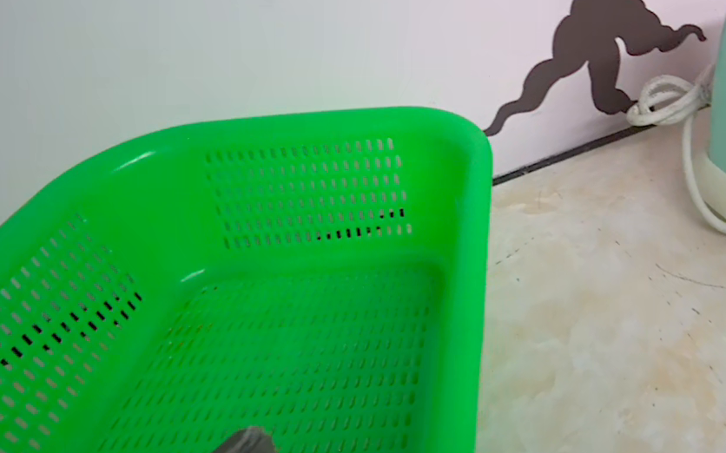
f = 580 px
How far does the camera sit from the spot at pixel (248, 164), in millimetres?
~423 mm

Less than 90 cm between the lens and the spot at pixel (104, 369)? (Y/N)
Y

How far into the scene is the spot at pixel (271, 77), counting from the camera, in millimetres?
~438 mm

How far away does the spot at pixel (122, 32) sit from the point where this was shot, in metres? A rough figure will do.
~0.41 m

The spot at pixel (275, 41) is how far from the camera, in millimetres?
~425 mm

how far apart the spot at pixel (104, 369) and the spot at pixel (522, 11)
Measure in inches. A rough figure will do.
~14 in

